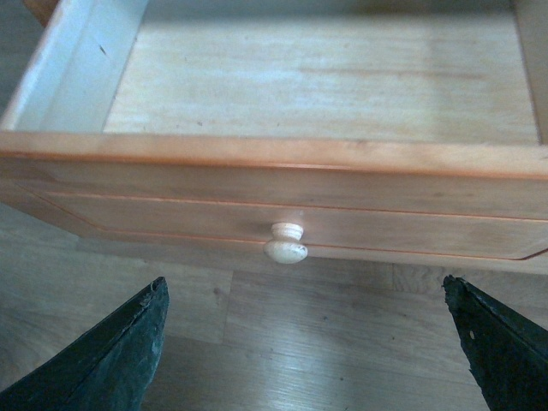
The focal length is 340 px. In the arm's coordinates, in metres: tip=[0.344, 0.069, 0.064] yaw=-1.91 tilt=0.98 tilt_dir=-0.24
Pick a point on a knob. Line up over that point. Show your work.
Knob: pixel (284, 248)
Where the gripper would land: (320, 355)
Offset right in the picture: about -0.013 m
Offset up in the picture: about 0.038 m
Picture right, in the arm's axes = (cos(yaw), sin(yaw)) = (cos(-1.91), sin(-1.91)) = (-0.333, -0.943)
Picture up, in the arm's axes = (-sin(yaw), cos(yaw)) = (0.943, -0.333)
Move = offset right * picture right + offset up * picture up = -0.013 * (-0.333, -0.943) + 0.038 * (0.943, -0.333) = (0.040, 0.000) m
New position = tip + move = (0.344, 0.069) + (0.040, 0.000) = (0.384, 0.069) m
Length of the move = sqrt(0.040^2 + 0.000^2) = 0.040 m
Lined up before moving (within 0.02 m)? 0.040 >= 0.02, so no
